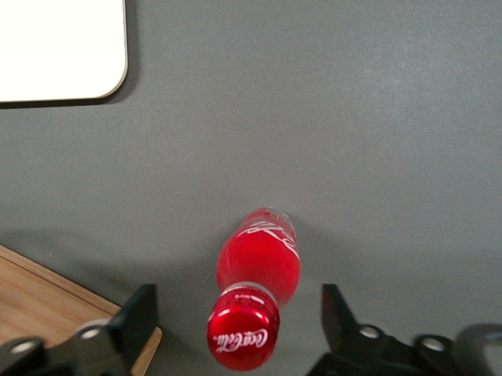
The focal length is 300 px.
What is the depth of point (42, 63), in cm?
29.4
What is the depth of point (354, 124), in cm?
28.4
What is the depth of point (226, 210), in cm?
29.8
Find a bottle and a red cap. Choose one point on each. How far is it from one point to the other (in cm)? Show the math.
Bottle: at (259, 260), depth: about 16.9 cm
Red cap: at (243, 323), depth: about 12.1 cm
Gap in the image plane: about 1.6 cm
Depth gap = 16.9 - 12.1 = 4.8 cm
Straight-line distance = sqrt(gap in the image plane^2 + depth gap^2) = sqrt(1.6^2 + 4.8^2) = 5.1 cm
